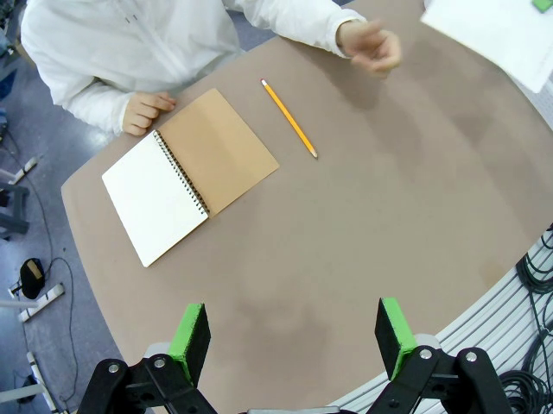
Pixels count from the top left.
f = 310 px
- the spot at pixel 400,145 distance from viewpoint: 0.472 m
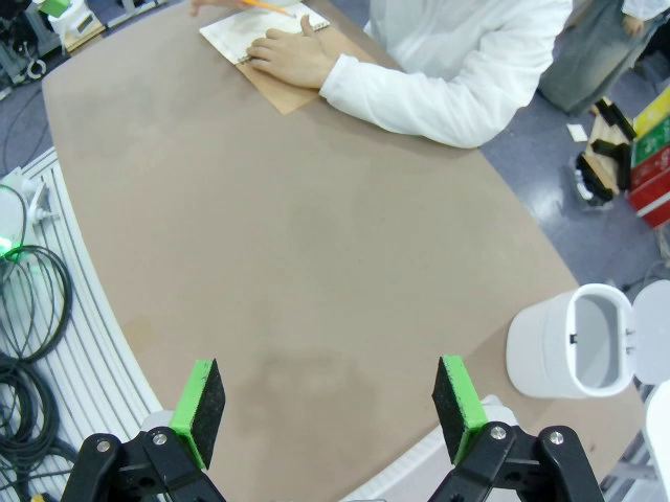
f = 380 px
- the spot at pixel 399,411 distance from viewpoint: 0.445 m
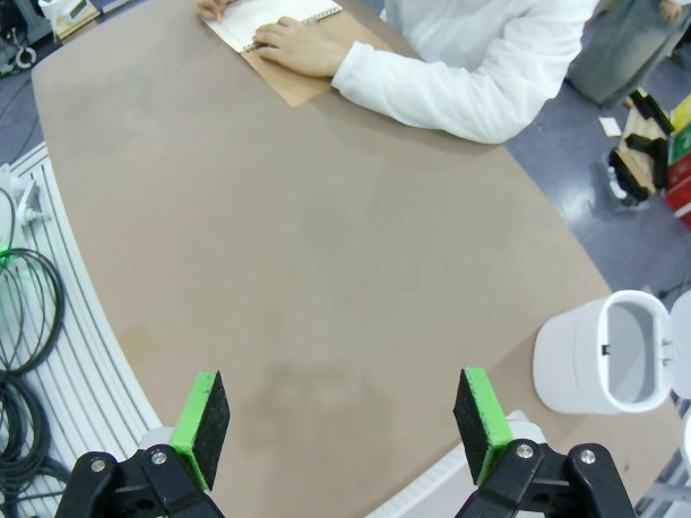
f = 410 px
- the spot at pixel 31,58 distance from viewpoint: 1.568 m
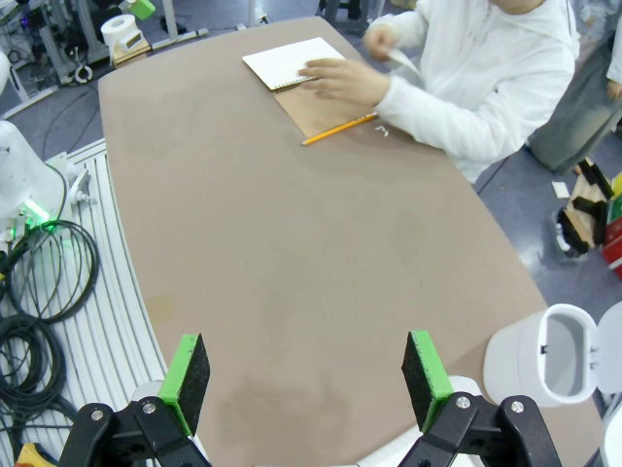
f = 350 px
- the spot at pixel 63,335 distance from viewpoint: 0.559 m
